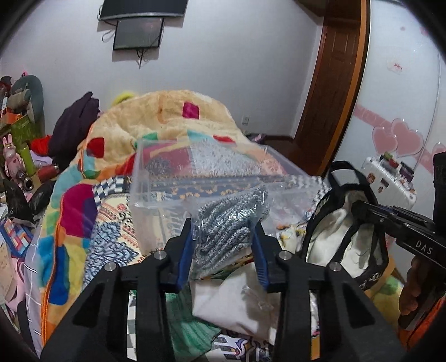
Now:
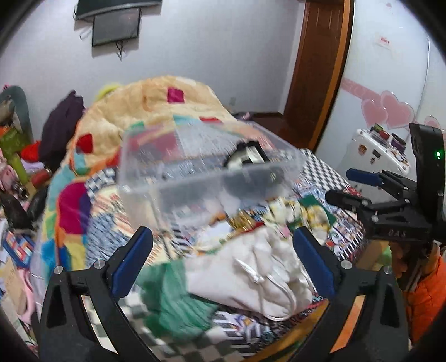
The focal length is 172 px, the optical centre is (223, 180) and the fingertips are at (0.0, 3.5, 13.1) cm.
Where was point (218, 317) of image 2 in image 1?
[219, 340]
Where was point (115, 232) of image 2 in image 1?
[119, 243]
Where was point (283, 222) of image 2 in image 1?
[292, 251]
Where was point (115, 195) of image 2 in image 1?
[122, 205]
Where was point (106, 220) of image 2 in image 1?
[111, 228]
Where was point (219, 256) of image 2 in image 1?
[228, 282]
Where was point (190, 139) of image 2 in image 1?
[203, 157]
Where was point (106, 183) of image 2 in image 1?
[113, 191]
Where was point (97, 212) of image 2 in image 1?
[102, 218]
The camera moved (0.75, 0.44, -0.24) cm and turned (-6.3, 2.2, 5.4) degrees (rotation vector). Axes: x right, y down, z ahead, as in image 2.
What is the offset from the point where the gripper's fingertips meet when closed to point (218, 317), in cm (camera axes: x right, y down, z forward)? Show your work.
Match in image 1: (219, 340)
Lens distortion: too large to triangulate
Estimated depth: about 11.9 cm
Right of the camera: about -0.5 cm
Down from the camera: about 12.5 cm
From the fingertips = (right, down, depth) - fingertips = (-0.5, 12.5, 11.9) - (0.0, 3.5, 13.1) = (-0.5, 9.0, -1.2) cm
Between the fingers? no
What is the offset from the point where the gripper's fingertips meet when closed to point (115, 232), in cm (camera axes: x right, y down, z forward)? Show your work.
Match in image 1: (119, 243)
Lens distortion: too large to triangulate
Estimated depth: about 17.4 cm
Right of the camera: about -13.3 cm
Down from the camera: about 6.5 cm
From the fingertips = (right, down, depth) - fingertips = (-13.3, 6.5, 17.4) - (0.0, 3.5, 13.1) = (-13.3, 3.0, 4.3) cm
Between the fingers? no
